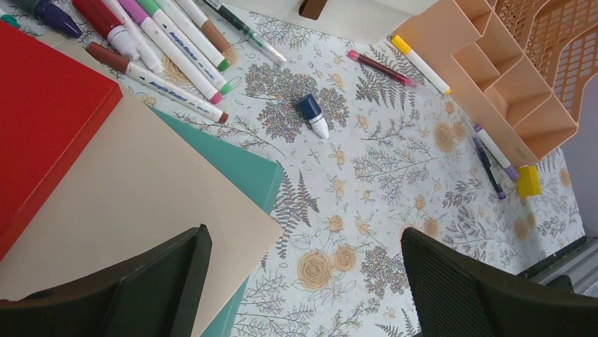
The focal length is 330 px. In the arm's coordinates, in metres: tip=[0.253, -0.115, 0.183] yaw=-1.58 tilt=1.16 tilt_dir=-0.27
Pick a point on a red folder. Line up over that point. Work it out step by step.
Red folder: pixel (48, 100)
Where the gripper would land: (218, 245)
Error right in the picture ~ -0.125 m
Error up in the picture ~ 0.095 m
Picture right, in the arm's axes = (cos(yaw), sin(yaw)) = (cos(-1.58), sin(-1.58)) = (-0.009, -1.000)
Picture up, in the arm's axes = (-sin(yaw), cos(yaw)) = (1.000, -0.009)
Move = error right * picture right + error up * picture up = -0.125 * (-0.009, -1.000) + 0.095 * (1.000, -0.009) = (0.096, 0.124) m
Target = tip + move = (0.253, -0.115) + (0.096, 0.124) = (0.349, 0.009) m
Length of the move = sqrt(0.096**2 + 0.124**2) = 0.157 m
Lined up before moving (within 0.02 m)? 0.157 >= 0.02, so no
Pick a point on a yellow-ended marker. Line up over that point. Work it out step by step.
Yellow-ended marker: pixel (417, 61)
Where the gripper would land: (218, 245)
Error right in the picture ~ 0.274 m
Error up in the picture ~ 0.267 m
Picture right, in the arm's axes = (cos(yaw), sin(yaw)) = (cos(-1.58), sin(-1.58)) = (-0.009, -1.000)
Picture up, in the arm's axes = (-sin(yaw), cos(yaw)) = (1.000, -0.009)
Move = error right * picture right + error up * picture up = 0.274 * (-0.009, -1.000) + 0.267 * (1.000, -0.009) = (0.265, -0.276) m
Target = tip + move = (0.253, -0.115) + (0.265, -0.276) = (0.518, -0.391) m
Length of the move = sqrt(0.265**2 + (-0.276)**2) = 0.383 m
Lined up before moving (within 0.02 m)? 0.383 >= 0.02, so no
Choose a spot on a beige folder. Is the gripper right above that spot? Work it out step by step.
Beige folder: pixel (140, 191)
Where the gripper would land: (218, 245)
Error right in the picture ~ -0.061 m
Error up in the picture ~ 0.039 m
Picture right, in the arm's axes = (cos(yaw), sin(yaw)) = (cos(-1.58), sin(-1.58)) = (-0.009, -1.000)
Picture up, in the arm's axes = (-sin(yaw), cos(yaw)) = (1.000, -0.009)
Move = error right * picture right + error up * picture up = -0.061 * (-0.009, -1.000) + 0.039 * (1.000, -0.009) = (0.040, 0.061) m
Target = tip + move = (0.253, -0.115) + (0.040, 0.061) = (0.293, -0.054) m
Length of the move = sqrt(0.040**2 + 0.061**2) = 0.073 m
Lined up (within 0.02 m)? 0.073 >= 0.02, so no
